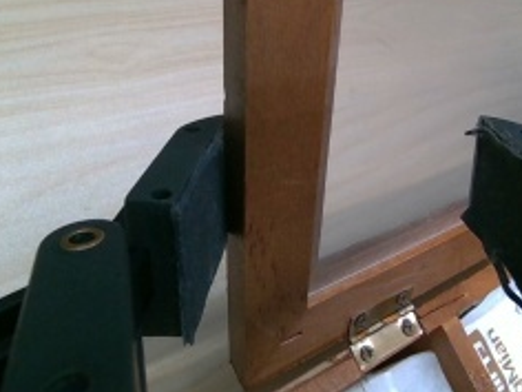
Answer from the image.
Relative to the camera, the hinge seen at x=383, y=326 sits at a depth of 13.6 centimeters.
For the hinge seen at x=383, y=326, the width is 1.3 centimeters.
